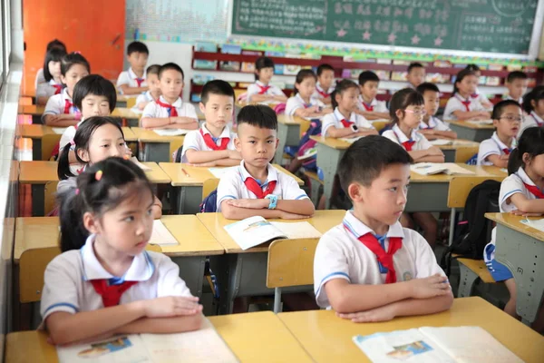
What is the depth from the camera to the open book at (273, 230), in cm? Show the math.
Edge pixels: (223, 227), (320, 235)
Real size parallel to the image plane: about 36.9 cm
Size in the image = sqrt((320 - 223)^2 + (235 - 227)^2) = 97 px
Focal length: about 610 px
Distance from the camera = focal length * real size / size in the image = 610 * 36.9 / 97 = 232.1 cm
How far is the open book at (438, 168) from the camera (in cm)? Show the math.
Edge pixels: (410, 170), (470, 170)
Real size parallel to the image plane: about 35.8 cm
Size in the image = 470 - 410 = 60 px
Distance from the camera = focal length * real size / size in the image = 610 * 35.8 / 60 = 364.0 cm
